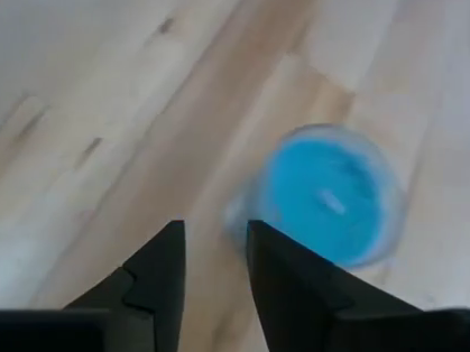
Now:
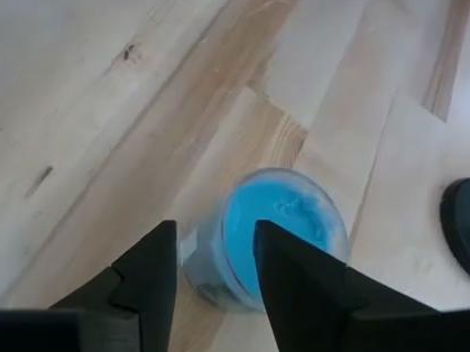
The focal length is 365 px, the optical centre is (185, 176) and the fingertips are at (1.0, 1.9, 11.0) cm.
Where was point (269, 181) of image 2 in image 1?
[316, 138]
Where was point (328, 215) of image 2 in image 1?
[379, 174]
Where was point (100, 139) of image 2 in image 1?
[144, 109]
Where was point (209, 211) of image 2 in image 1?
[253, 174]
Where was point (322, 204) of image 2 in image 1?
[373, 163]
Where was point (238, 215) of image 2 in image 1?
[285, 172]
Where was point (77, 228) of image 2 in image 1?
[126, 194]
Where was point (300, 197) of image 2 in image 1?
[348, 156]
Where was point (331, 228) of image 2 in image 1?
[383, 186]
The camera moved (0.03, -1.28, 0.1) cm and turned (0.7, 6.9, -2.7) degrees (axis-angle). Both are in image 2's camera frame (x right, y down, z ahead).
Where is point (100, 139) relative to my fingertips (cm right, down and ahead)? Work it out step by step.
Match in image 1: (144, 109)
Lens distortion: small
Corrected for the turn = (144, 109) rotated by (-0.7, -6.9, 2.7) degrees = (102, 109)
Parallax in y = 109 - 139 = -30 px
Pixels from centre = 109 - 176 = -67 px
Depth = (focal length · move down - pixels from centre · move ahead) / parallax = (365 · (-1.28) - (-67) · 0.1) / (-30) = (-467.2 - (-6.7)) / (-30) = -460.5 / (-30) = 15.3 cm
Right of the camera = (x - centre x) · depth / focal length = (100 - 185) · 15.3 / 365 = -3.6 cm
Down from the camera = (y - centre y) · depth / focal length = (139 - 176) · 15.3 / 365 = -1.6 cm
From the fingertips = (right, down, depth) - fingertips = (-3.6, -1.6, 15.3) - (1.0, 1.9, 11.0) = (-4.6, -3.5, 4.3) cm
Would the fingertips close on that exact spot? no
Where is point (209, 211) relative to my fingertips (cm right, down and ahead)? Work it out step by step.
Match in image 1: (253, 174)
Lens distortion: small
Corrected for the turn = (253, 174) rotated by (-0.7, -6.9, 2.7) degrees = (208, 181)
Parallax in y = 181 - 211 = -30 px
Pixels from centre = 181 - 176 = 5 px
Depth = (focal length · move down - pixels from centre · move ahead) / parallax = (365 · (-1.28) - 5 · 0.1) / (-30) = (-467.2 - 0.5) / (-30) = -467.7 / (-30) = 15.6 cm
Right of the camera = (x - centre x) · depth / focal length = (209 - 185) · 15.6 / 365 = 1.0 cm
Down from the camera = (y - centre y) · depth / focal length = (211 - 176) · 15.6 / 365 = 1.5 cm
From the fingertips = (right, down, depth) - fingertips = (1.0, 1.5, 15.6) - (1.0, 1.9, 11.0) = (0.0, -0.4, 4.6) cm
Would the fingertips close on that exact spot? no
